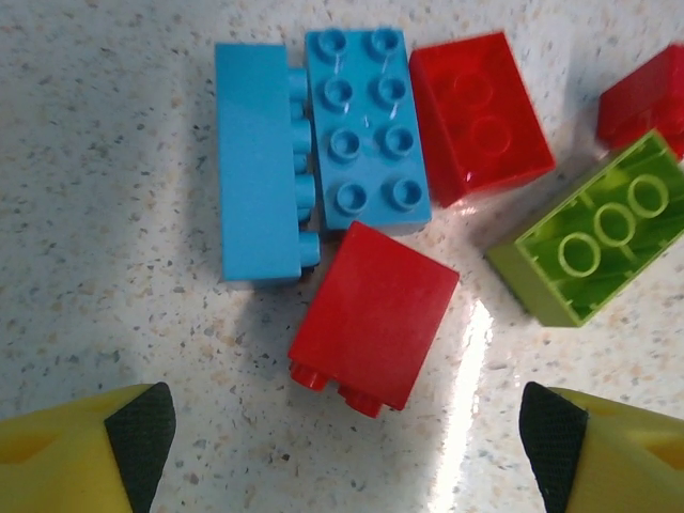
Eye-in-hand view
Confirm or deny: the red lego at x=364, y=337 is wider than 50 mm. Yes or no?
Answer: no
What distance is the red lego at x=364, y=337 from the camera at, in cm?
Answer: 10.2
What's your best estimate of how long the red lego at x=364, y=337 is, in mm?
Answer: 44
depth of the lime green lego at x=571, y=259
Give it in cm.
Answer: 13.0
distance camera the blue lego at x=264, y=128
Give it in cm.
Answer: 10.8
